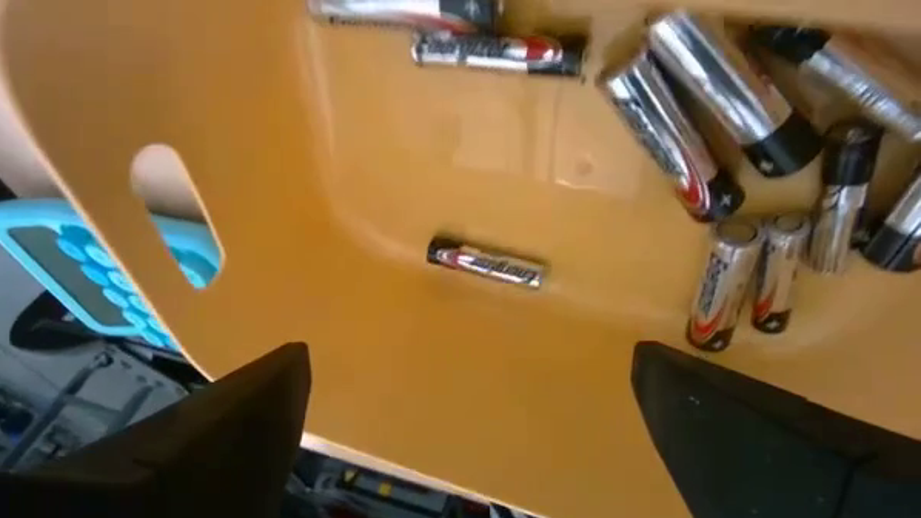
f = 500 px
Input: Up-down offset from the TCP line to the silver-and-black Energizer AA battery at x=703, y=60, per the wrist camera? [millimeters] Just the number. Count up as positive.
Output: 64
Input: How far do I need to slide sideways to line up with the silver-and-black Energizer AA battery at x=703, y=60? [millimeters] Just the number. Count right as positive.
Output: 52
